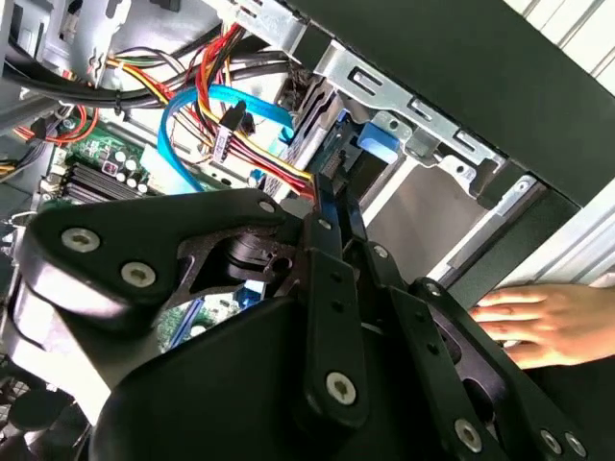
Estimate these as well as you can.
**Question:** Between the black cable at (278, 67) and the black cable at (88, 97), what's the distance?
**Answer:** 4.6 inches

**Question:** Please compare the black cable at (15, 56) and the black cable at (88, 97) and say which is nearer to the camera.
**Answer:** The black cable at (15, 56)

